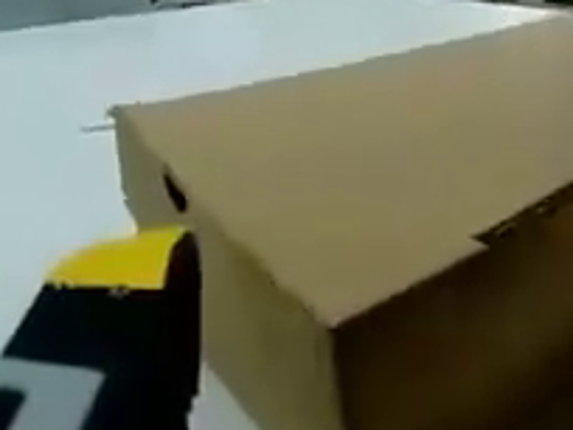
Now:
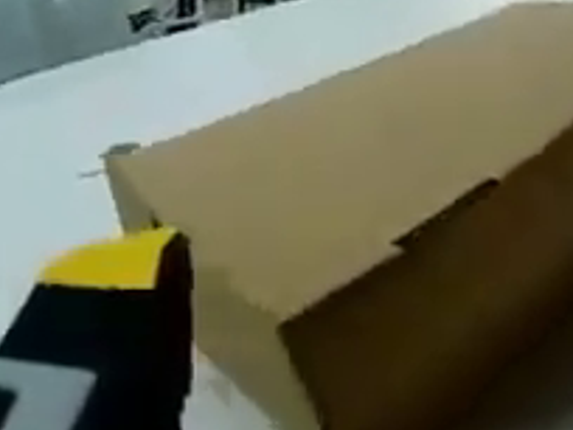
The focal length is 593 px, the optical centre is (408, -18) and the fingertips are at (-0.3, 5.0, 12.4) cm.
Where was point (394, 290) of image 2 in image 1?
[433, 302]
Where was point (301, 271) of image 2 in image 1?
[340, 271]
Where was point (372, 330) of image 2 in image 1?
[406, 340]
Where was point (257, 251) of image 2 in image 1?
[284, 240]
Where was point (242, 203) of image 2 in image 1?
[264, 185]
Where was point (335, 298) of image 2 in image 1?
[377, 310]
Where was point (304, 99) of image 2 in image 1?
[339, 77]
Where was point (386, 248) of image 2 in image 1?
[460, 246]
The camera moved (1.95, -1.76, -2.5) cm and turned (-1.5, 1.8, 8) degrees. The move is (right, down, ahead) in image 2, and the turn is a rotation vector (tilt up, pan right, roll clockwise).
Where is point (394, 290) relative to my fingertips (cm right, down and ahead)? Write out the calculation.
Match in image 1: (433, 302)
Lens distortion: too large to triangulate
Depth by eye ≈ 14.6 cm
Right of the camera ≈ -0.4 cm
Down from the camera ≈ 8.4 cm
Offset = (right, down, depth) - fingertips = (-0.4, 8.4, 14.6) - (-0.3, 5.0, 12.4) = (-0.1, 3.4, 2.2) cm
Between the fingers? no
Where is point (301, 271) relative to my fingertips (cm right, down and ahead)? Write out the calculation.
Match in image 1: (340, 271)
Lens distortion: too large to triangulate
Depth by eye ≈ 14.1 cm
Right of the camera ≈ -2.8 cm
Down from the camera ≈ 7.6 cm
Offset = (right, down, depth) - fingertips = (-2.8, 7.6, 14.1) - (-0.3, 5.0, 12.4) = (-2.5, 2.6, 1.7) cm
Between the fingers? no
